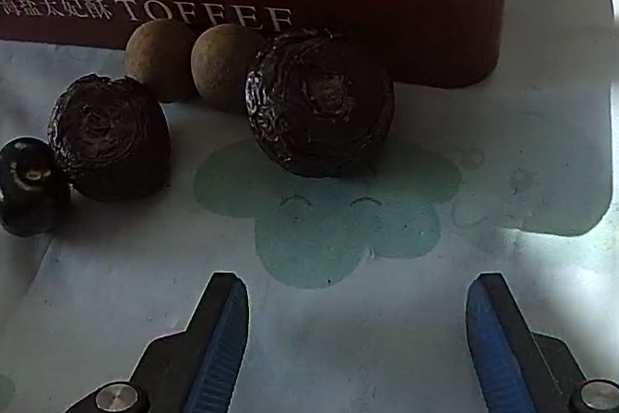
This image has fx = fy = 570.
Q: Compared to 5cm, is the larger wrinkled dark fruit at pixel [318, 101] wider?
A: no
Q: Range to the smooth dark fruit at pixel [31, 188]? (in centimeters)
A: roughly 13.5cm
Q: Range to the larger wrinkled dark fruit at pixel [318, 101]? (in centimeters)
A: roughly 13.6cm
